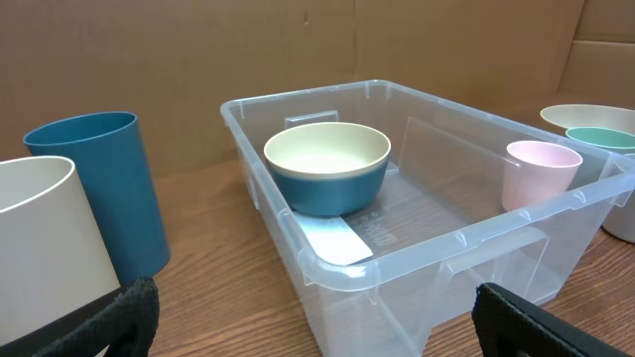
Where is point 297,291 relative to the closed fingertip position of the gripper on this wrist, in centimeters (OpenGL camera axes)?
(-2.1, -7.8, -22.9)

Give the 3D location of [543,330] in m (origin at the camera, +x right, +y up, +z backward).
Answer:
(0.047, -0.032, -0.067)

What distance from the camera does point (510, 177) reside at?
13.58 inches

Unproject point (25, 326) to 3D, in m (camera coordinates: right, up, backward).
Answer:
(-0.182, -0.091, -0.198)

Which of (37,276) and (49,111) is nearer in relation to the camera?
(37,276)

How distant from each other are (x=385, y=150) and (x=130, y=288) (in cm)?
36.1

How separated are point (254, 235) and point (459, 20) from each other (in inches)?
25.14

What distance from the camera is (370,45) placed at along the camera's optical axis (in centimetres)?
63.5

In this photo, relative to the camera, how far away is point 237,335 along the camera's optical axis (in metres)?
0.283

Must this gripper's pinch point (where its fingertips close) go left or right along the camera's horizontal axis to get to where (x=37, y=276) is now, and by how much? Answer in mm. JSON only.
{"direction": "left", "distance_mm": 173}

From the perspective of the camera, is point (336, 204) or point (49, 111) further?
point (49, 111)

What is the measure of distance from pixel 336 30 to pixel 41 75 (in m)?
0.468

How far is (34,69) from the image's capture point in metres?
0.445

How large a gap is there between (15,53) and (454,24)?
770 millimetres

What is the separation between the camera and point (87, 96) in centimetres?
48.3

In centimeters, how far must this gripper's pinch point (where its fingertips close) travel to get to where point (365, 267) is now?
7.9

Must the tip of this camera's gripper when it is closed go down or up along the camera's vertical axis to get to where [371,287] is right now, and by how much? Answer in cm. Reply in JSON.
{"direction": "down", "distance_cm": 2.1}

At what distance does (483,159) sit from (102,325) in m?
0.393

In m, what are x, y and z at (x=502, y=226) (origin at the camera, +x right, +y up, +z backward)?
(0.109, -0.028, -0.191)

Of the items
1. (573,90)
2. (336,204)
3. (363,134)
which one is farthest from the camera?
(573,90)

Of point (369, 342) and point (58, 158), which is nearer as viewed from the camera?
point (369, 342)

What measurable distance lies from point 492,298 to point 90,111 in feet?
1.926

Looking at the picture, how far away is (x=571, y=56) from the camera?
2.888 feet

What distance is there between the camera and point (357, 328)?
205 mm

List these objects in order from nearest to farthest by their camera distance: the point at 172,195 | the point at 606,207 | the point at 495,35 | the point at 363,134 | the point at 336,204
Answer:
1. the point at 606,207
2. the point at 336,204
3. the point at 363,134
4. the point at 172,195
5. the point at 495,35

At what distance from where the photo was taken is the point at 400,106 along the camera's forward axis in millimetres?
502

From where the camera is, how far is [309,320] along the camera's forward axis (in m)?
0.286
